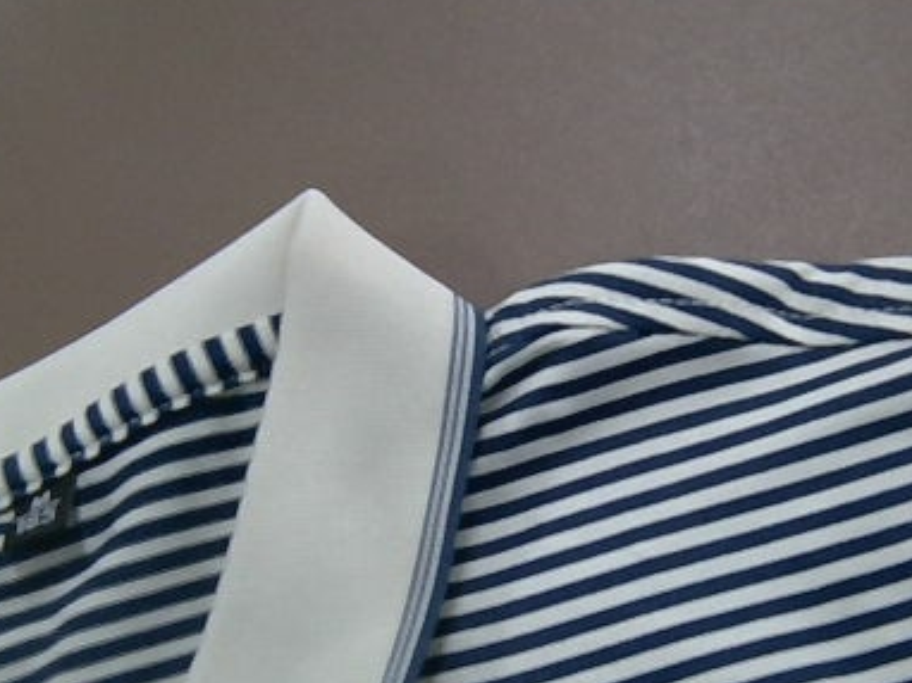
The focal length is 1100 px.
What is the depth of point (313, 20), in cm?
24.7
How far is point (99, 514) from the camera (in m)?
0.208
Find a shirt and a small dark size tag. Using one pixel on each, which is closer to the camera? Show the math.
Shirt: pixel (352, 672), depth ≈ 18.7 cm
Small dark size tag: pixel (44, 514), depth ≈ 20.7 cm
Compare the depths: 18.7 < 20.7
Answer: shirt
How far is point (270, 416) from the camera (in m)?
0.202
